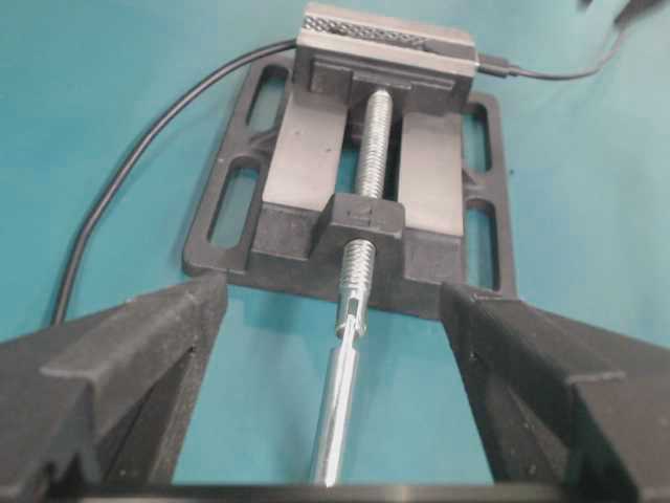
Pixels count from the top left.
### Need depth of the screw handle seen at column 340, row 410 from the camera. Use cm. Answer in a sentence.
From where the picture was taken, the screw handle seen at column 340, row 410 is about 25.2 centimeters away.

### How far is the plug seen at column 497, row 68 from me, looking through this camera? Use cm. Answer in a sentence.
By my estimate, the plug seen at column 497, row 68 is 39.3 centimeters from the camera.

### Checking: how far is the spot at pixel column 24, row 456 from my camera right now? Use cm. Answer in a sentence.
Measured from the camera, the spot at pixel column 24, row 456 is 8.7 centimeters away.

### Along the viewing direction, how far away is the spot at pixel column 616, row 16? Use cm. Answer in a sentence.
In camera coordinates, the spot at pixel column 616, row 16 has a depth of 56.3 centimeters.

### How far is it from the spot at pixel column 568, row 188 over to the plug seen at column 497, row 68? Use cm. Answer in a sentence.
A string stretched from the spot at pixel column 568, row 188 to the plug seen at column 497, row 68 would measure 8.6 centimeters.

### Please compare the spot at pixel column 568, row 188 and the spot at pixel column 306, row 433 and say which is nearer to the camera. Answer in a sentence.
The nearer to the camera, of the spot at pixel column 568, row 188 and the spot at pixel column 306, row 433, is the spot at pixel column 306, row 433.

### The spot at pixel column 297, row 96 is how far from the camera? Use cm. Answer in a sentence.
Measured from the camera, the spot at pixel column 297, row 96 is 38.3 centimeters away.

